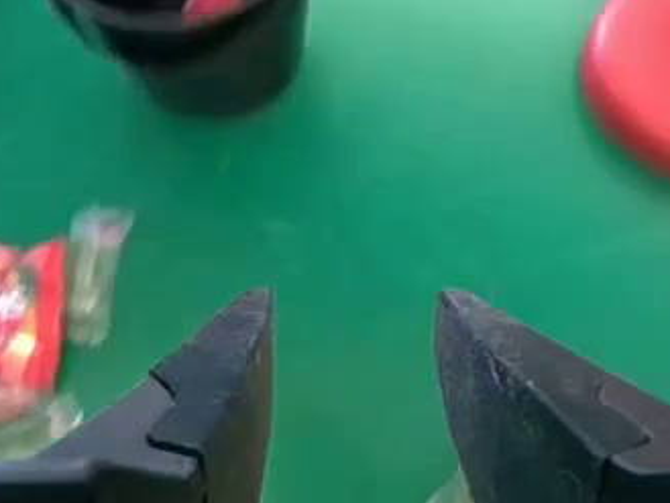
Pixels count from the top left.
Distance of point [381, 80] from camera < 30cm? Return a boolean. false
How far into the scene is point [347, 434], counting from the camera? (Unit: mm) approx. 342mm
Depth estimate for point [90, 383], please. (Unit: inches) approx. 13.9in
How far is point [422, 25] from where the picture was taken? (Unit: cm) approx. 42.4cm
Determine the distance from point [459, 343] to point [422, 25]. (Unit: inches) approx. 14.5in
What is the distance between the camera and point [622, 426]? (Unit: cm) approx. 6.6cm
